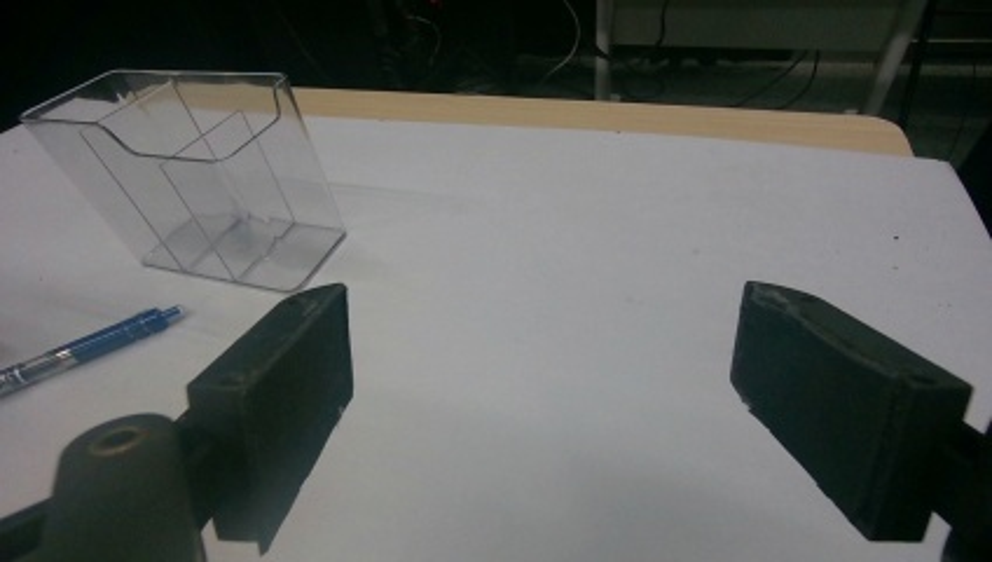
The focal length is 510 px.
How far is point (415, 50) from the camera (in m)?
1.888
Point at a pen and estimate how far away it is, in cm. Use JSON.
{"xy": [80, 345], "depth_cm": 26.1}
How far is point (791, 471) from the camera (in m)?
0.185
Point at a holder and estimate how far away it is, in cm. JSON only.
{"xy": [200, 176], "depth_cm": 23.4}
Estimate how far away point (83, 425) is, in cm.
23.6
